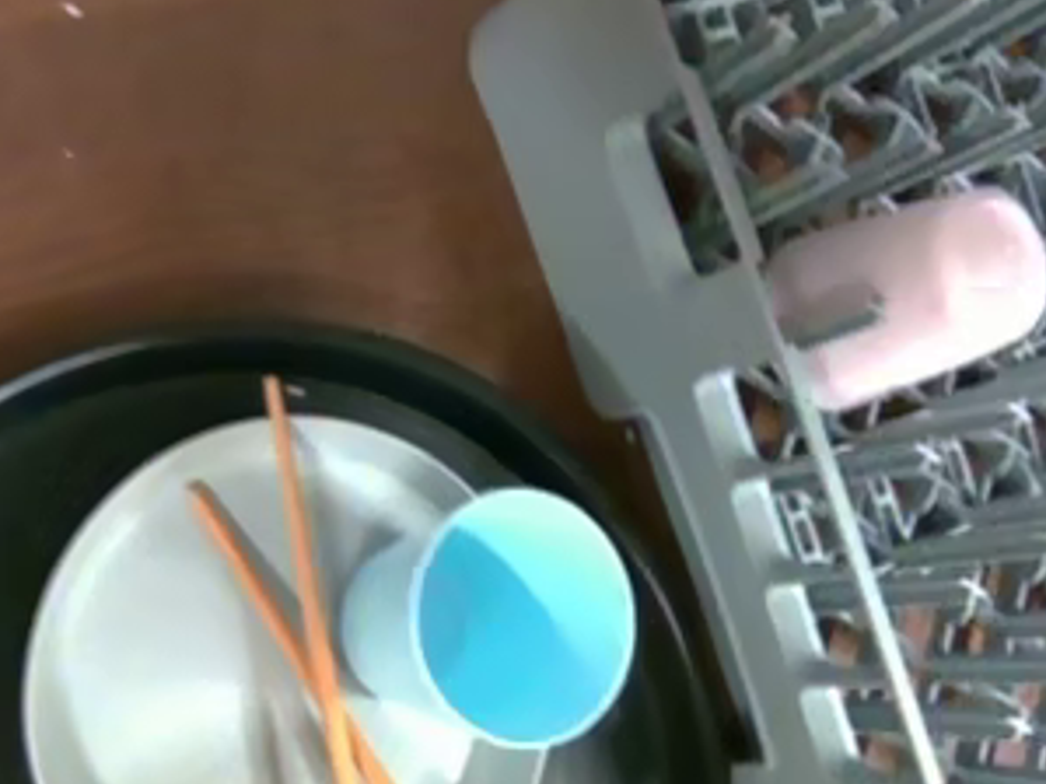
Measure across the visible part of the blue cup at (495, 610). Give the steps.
Real size ≈ 7.5 cm
Endpoints: (454, 719), (542, 490)
Apparent size = √((542 − 454)² + (719 − 490)²) = 245 px
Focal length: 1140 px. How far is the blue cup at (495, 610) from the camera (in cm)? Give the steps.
Distance = focal length × real size ÷ apparent size = 1140 × 7.5 ÷ 245 = 34.9 cm
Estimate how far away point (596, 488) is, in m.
0.444
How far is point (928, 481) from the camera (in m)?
0.505
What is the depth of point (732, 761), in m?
0.462
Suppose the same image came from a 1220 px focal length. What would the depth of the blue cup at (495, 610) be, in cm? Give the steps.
Distance = focal length × real size ÷ apparent size = 1220 × 7.5 ÷ 245 = 37.3 cm
